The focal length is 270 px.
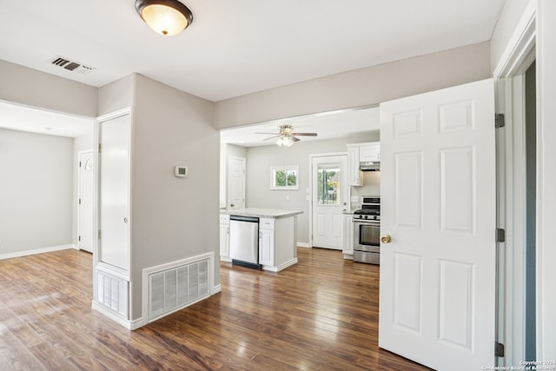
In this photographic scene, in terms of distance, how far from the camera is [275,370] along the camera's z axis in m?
2.01

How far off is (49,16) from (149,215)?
172 centimetres

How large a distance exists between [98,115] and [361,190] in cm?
476

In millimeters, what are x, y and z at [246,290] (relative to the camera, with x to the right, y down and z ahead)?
(-419, 1390, 3576)

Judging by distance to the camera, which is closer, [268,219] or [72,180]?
[268,219]

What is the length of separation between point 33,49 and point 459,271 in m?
3.64

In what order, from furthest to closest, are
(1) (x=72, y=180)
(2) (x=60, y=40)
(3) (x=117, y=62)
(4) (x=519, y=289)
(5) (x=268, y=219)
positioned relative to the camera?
(1) (x=72, y=180), (5) (x=268, y=219), (3) (x=117, y=62), (2) (x=60, y=40), (4) (x=519, y=289)

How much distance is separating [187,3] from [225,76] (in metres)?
1.08

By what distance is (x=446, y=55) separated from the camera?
2.14m

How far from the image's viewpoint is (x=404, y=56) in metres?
2.25

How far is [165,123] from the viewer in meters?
2.90

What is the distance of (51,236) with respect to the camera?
5738 millimetres

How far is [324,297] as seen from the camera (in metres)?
3.34

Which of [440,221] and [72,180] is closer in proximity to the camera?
[440,221]

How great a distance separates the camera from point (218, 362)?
2.09 meters

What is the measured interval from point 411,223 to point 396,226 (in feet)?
0.38

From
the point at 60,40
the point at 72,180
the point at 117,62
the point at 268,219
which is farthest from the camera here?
the point at 72,180

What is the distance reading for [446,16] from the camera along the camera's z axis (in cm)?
175

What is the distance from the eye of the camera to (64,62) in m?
2.40

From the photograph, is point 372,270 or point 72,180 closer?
point 372,270

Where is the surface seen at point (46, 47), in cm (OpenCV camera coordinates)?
(-183, -109, 214)

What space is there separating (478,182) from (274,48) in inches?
69.9

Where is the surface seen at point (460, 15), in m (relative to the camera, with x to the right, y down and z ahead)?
(1.16, -1.09, 1.73)
